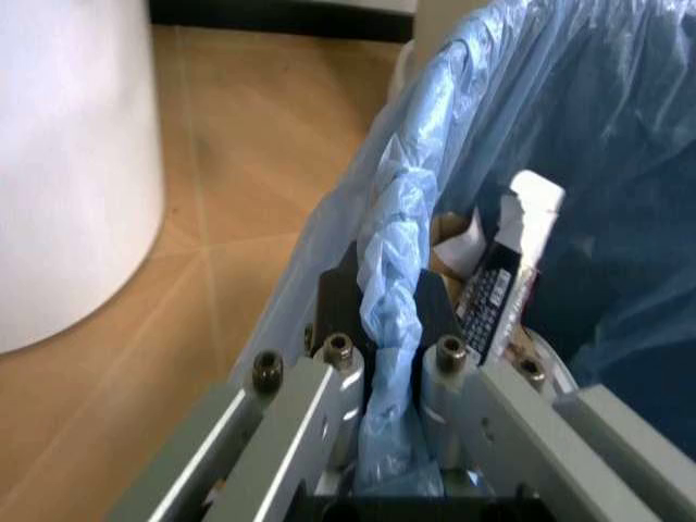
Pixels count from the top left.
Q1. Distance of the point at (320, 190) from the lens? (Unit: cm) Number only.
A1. 62.1

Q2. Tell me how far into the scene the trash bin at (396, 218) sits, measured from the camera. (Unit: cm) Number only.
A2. 10.7

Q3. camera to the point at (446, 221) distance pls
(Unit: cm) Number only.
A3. 20.7

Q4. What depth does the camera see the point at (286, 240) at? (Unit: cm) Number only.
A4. 55.3

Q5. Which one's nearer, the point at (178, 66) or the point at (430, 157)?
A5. point at (430, 157)

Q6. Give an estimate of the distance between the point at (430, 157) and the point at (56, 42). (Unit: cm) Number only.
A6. 26.9

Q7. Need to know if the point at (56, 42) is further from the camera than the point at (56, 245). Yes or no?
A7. no

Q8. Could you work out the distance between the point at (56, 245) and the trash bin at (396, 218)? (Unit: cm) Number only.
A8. 35.8

